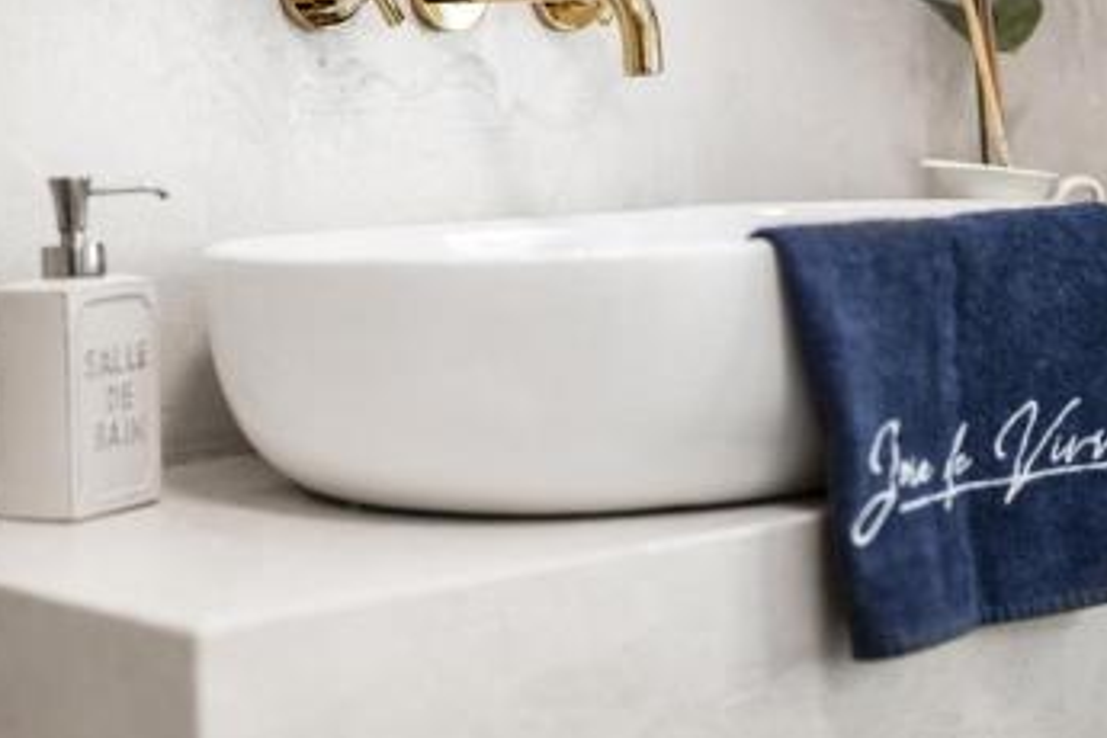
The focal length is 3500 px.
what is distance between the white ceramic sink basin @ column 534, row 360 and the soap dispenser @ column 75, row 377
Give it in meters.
0.257 meters
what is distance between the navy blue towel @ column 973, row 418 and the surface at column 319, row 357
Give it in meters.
0.371 meters
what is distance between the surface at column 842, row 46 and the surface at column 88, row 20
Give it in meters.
0.655 meters
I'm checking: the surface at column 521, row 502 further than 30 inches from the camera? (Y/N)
Y
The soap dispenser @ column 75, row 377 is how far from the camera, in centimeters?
190.8 centimeters
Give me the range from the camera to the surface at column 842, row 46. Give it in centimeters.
254.4 centimeters
